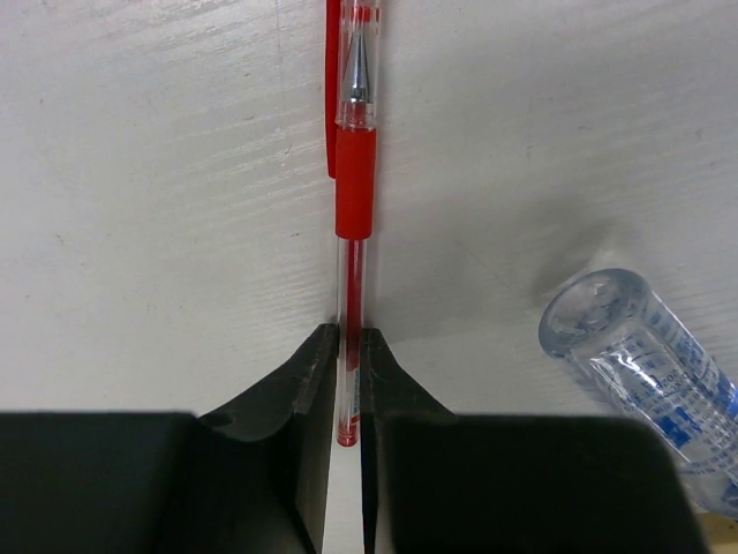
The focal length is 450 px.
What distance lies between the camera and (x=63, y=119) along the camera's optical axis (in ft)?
0.409

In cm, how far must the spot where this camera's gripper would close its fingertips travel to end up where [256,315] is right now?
3.1

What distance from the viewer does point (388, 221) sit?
0.130 meters

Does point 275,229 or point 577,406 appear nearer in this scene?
point 275,229

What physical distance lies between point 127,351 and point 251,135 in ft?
0.312

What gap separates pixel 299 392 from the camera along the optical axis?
9.0 centimetres

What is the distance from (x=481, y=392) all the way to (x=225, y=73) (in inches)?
4.97

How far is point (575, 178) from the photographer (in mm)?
119

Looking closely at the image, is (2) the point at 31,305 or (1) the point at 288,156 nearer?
(1) the point at 288,156

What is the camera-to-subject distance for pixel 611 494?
3.0cm

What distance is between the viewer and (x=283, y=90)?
116 millimetres

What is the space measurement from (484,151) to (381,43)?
0.123 ft

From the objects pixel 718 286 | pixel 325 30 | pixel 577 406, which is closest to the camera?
pixel 325 30

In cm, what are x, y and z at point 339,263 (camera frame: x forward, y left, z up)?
(13.8, 0.8, 0.6)

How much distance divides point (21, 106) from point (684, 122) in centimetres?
17.6

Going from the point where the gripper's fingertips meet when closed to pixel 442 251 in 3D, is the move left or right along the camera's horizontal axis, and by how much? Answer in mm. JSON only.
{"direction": "right", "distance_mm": 28}

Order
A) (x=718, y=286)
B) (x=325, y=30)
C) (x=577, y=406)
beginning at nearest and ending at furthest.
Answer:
(x=325, y=30), (x=718, y=286), (x=577, y=406)

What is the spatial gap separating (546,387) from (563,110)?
0.089m

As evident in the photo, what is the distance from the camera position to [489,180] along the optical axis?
0.121 m

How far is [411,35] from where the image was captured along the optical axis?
0.350ft

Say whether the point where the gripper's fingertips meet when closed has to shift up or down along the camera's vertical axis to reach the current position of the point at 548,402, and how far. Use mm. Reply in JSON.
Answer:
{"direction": "down", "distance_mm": 24}

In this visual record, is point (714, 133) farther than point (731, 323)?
No

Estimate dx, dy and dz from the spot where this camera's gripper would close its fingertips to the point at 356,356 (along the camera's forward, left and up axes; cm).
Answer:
(0.2, -0.3, -0.7)

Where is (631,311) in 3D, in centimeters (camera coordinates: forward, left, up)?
(12.3, -7.3, -0.7)

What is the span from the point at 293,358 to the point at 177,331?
2.55 inches

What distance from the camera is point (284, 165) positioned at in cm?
12.5

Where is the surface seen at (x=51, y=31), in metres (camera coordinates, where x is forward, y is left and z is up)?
(0.114, 0.080, 0.065)
